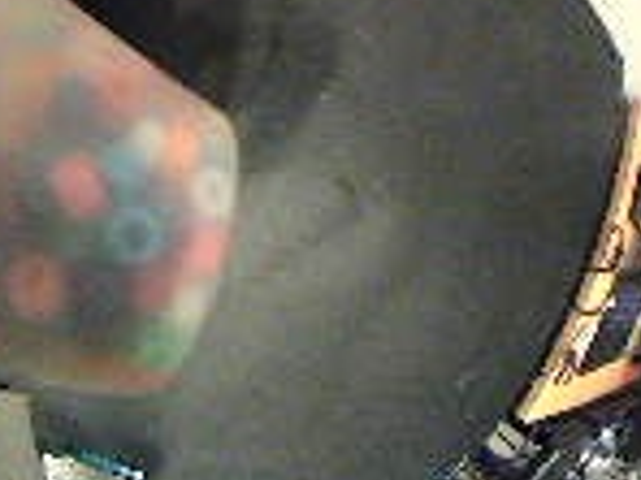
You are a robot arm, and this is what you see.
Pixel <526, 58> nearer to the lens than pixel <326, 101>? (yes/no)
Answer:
no
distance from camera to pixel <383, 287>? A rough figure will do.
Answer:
32 centimeters
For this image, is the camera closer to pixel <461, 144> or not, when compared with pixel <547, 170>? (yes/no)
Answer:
yes
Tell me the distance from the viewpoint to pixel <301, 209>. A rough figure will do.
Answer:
28 centimeters
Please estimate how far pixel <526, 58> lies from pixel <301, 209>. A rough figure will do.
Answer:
33 centimeters
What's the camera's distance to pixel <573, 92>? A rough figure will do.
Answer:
36 centimeters
